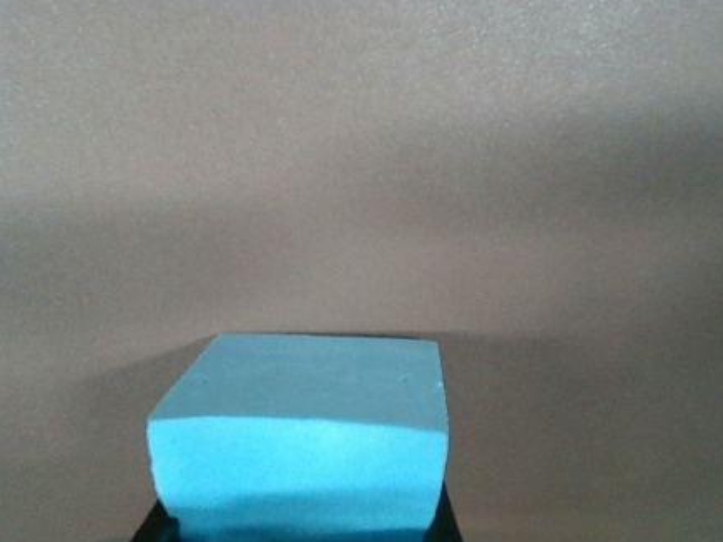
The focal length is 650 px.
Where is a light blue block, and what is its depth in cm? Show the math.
Pixel: (300, 444)
Edge pixels: (165, 505), (436, 505)
Apparent size = 436 − 165 = 271 px
True size ≈ 5.5 cm
Distance from the camera = focal length × true size ÷ apparent size = 650 × 5.5 ÷ 271 = 13.2 cm
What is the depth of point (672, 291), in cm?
18.9
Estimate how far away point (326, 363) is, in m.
0.16
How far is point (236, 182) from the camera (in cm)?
17.1
